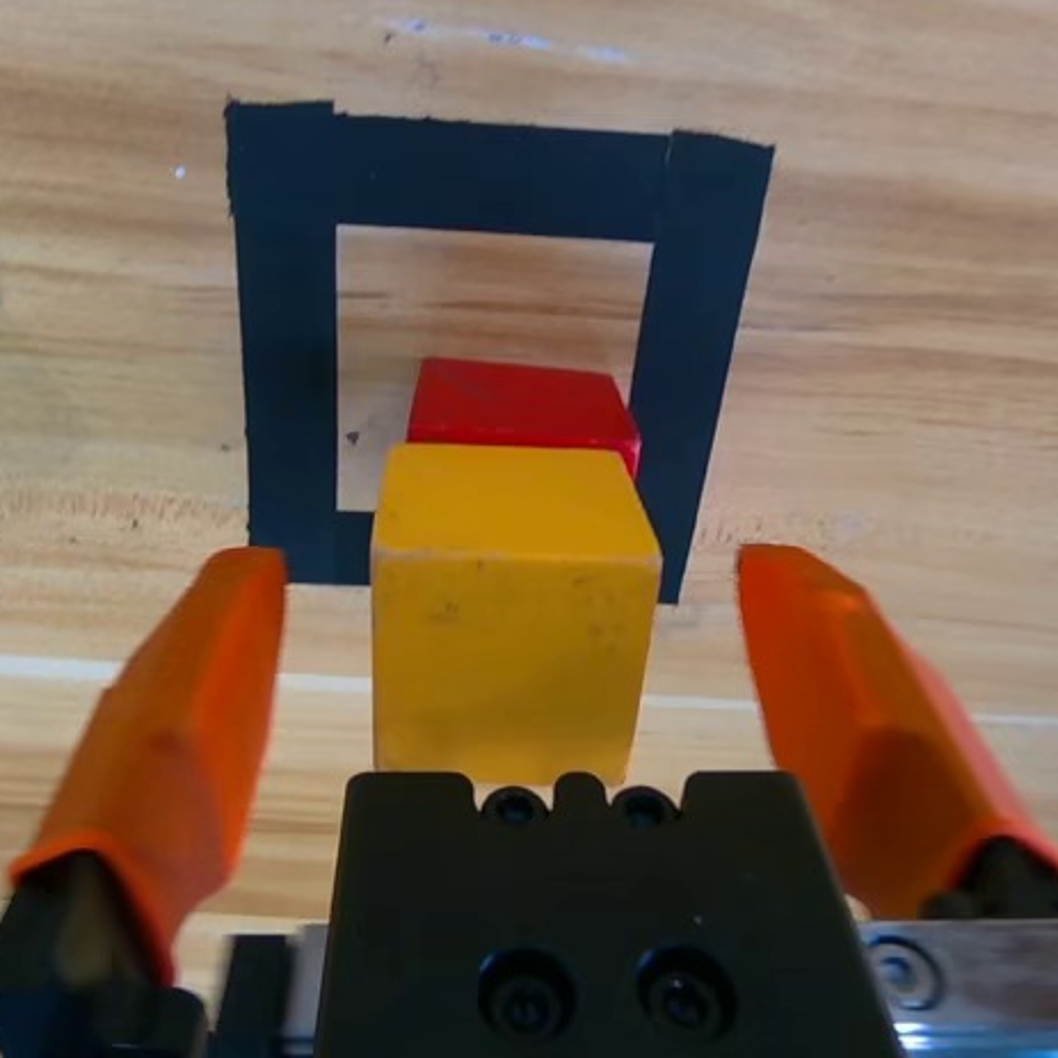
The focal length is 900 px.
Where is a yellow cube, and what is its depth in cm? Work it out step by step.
Position in the image: (515, 556)
Edge pixels: (373, 609), (651, 619)
Apparent span = sqrt((651 - 373)**2 + (619 - 609)**2) = 278 px
Actual span ~ 3.8 cm
Distance from the camera = focal length * actual span / apparent span = 900 * 3.8 / 278 = 12.3 cm
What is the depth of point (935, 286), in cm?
17.9
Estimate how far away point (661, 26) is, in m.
0.158
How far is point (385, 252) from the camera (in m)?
0.176
